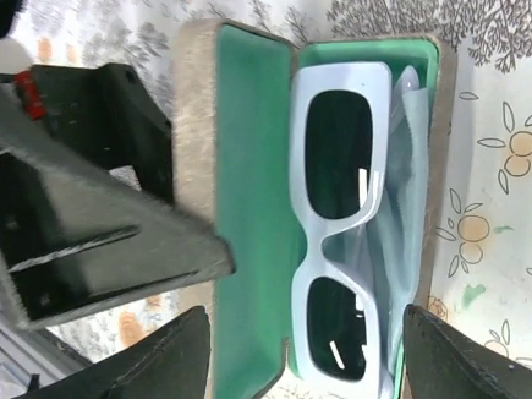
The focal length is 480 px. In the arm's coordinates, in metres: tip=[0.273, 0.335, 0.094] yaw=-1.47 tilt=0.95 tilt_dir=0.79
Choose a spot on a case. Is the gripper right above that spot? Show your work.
Case: pixel (235, 69)
Going straight down, the gripper lands at: (389, 289)
Offset right in the image: about -0.033 m
Offset up in the image: about 0.080 m
Image right, in the arm's axes = (cos(yaw), sin(yaw)) = (cos(-1.47), sin(-1.47)) = (0.101, -0.995)
Image up, in the arm's axes = (-sin(yaw), cos(yaw)) = (0.995, 0.101)
Move = offset right * image right + offset up * image up = -0.033 * (0.101, -0.995) + 0.080 * (0.995, 0.101) = (0.076, 0.041) m
Target = tip + move = (0.273, 0.335) + (0.076, 0.041) = (0.349, 0.376) m
Length of the move = sqrt(0.076^2 + 0.041^2) = 0.086 m
Lined up (within 0.02 m)? 0.086 >= 0.02, so no
